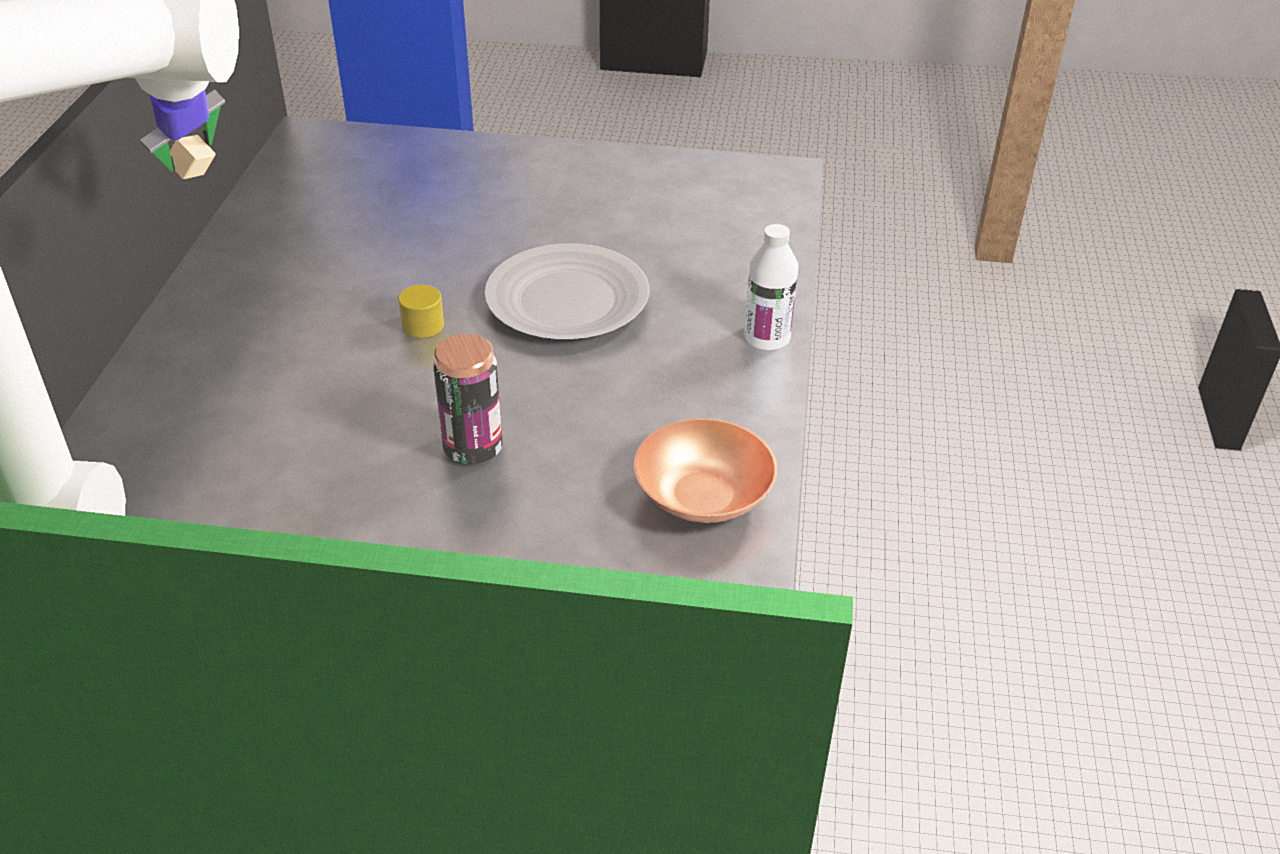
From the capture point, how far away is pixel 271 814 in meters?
0.93

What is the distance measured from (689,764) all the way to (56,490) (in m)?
0.63

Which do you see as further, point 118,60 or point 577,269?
point 577,269

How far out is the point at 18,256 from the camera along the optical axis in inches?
56.14

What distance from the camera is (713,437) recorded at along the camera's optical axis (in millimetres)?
1509

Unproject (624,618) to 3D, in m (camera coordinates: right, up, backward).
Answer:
(-0.009, -0.108, -0.736)

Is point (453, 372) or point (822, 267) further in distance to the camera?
point (822, 267)

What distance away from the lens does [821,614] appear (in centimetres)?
71.7

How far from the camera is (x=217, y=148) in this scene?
189.1 centimetres

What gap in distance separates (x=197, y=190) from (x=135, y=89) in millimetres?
220

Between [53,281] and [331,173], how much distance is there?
22.69 inches

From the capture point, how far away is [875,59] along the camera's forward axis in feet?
13.43

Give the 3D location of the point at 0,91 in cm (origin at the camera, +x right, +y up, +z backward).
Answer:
(-47.7, 25.0, -97.8)

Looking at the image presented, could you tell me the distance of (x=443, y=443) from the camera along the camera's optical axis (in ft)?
4.95

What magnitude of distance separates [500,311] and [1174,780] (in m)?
1.35

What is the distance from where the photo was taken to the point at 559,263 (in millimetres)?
1803

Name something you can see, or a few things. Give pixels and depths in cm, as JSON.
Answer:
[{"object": "bottle", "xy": [771, 291], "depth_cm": 161.8}, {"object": "plate", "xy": [567, 291], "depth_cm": 176.2}]

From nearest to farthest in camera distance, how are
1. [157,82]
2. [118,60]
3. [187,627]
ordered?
[187,627] < [118,60] < [157,82]
